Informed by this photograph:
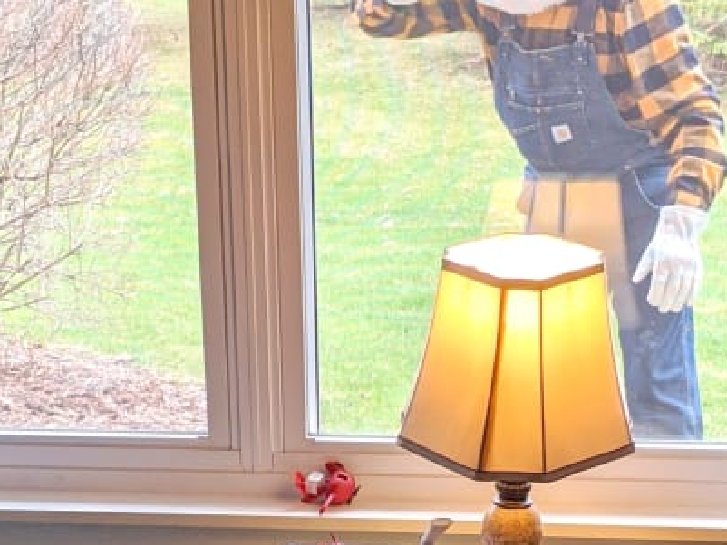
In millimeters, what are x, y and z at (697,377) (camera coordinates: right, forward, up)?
(538, 2365, -171)

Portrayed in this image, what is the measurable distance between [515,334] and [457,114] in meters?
0.57

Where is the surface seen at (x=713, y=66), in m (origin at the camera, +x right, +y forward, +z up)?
(0.54, 2.29, 0.31)

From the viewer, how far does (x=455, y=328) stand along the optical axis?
6.30 feet

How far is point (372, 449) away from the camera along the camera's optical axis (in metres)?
2.42

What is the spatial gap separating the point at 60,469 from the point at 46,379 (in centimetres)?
16

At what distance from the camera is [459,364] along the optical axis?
6.29 feet

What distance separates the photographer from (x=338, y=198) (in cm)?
240

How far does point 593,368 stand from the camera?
1907 millimetres

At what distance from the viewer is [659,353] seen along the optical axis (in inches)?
93.1

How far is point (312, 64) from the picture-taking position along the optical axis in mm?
2374

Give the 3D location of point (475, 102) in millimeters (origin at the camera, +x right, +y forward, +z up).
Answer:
(177, 2341, 267)

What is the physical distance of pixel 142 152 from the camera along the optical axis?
7.95 ft

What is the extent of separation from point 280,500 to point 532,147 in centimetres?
71

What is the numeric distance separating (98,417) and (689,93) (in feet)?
3.68

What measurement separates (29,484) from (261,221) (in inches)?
24.6

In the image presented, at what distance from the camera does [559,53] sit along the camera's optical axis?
2299 millimetres

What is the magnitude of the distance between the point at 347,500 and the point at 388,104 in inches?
25.2
